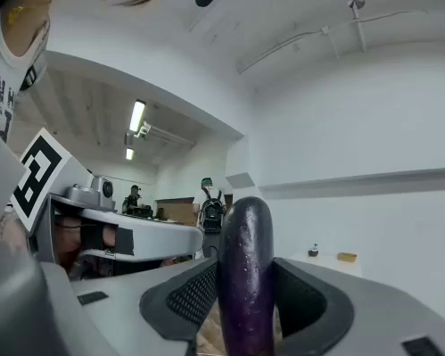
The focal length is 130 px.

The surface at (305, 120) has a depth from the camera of 4.5ft.
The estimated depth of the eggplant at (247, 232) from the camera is 0.3ft.
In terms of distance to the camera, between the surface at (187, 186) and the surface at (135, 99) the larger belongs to the surface at (187, 186).
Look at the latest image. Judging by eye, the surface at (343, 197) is 3.3ft from the camera.
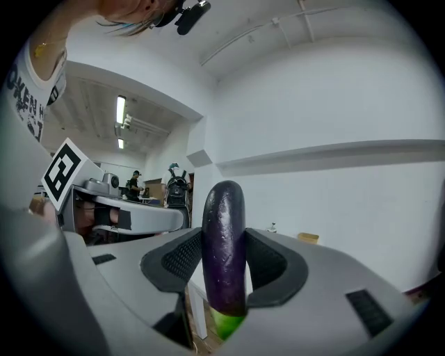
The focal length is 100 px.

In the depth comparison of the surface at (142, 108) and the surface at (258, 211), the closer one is the surface at (258, 211).
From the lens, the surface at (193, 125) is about 5.1ft away.
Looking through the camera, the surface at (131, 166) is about 15.3ft away.
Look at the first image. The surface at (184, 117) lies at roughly 10.6ft from the camera.
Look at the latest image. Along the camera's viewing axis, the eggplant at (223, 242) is 0.3ft out.
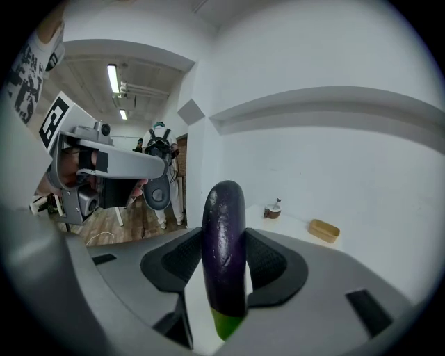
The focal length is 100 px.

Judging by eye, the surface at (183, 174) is 6.9ft from the camera.
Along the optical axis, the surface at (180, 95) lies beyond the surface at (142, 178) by 3.2ft.
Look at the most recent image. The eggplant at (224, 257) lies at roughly 0.3ft from the camera.
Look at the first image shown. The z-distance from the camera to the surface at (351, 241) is 2.7ft.
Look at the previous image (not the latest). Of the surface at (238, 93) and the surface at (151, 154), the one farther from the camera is the surface at (151, 154).
